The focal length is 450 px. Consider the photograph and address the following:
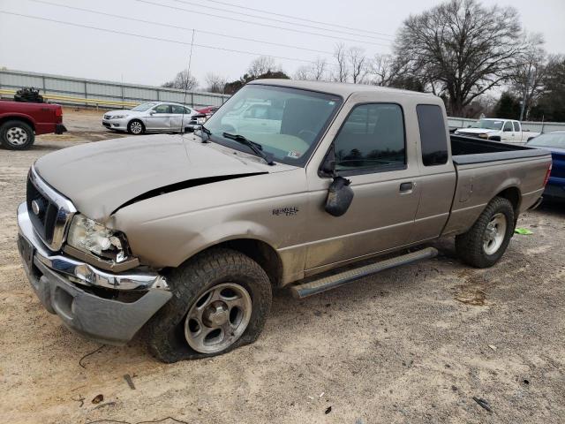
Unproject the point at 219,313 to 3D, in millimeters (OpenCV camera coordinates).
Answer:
(-428, 685, 3064)

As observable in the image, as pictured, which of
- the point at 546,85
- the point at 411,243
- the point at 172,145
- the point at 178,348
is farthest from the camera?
the point at 546,85

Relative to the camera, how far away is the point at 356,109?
11.8 ft

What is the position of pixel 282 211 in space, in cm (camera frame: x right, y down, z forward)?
(0, 0, 310)

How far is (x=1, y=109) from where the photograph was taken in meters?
11.3

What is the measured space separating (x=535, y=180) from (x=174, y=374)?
490 centimetres

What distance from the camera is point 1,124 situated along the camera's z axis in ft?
37.2

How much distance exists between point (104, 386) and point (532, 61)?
192ft

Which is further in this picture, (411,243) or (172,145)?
(411,243)

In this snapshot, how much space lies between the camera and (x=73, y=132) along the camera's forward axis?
17.9 m

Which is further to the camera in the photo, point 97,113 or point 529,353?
point 97,113

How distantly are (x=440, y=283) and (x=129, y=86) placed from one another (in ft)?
107

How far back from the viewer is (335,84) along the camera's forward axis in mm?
4004

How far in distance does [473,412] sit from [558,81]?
60540 millimetres

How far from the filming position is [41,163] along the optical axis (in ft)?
10.9

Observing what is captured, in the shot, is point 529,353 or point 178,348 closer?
point 178,348

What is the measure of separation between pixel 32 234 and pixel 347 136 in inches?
92.3

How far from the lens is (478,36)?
53.0 metres

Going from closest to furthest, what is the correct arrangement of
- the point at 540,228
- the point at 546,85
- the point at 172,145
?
the point at 172,145 < the point at 540,228 < the point at 546,85

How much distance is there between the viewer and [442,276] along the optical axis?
16.8 ft

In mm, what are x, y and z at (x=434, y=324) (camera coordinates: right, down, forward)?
(1333, 985, 3955)

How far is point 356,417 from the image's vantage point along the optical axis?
2.72m

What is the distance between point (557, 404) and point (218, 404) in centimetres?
224
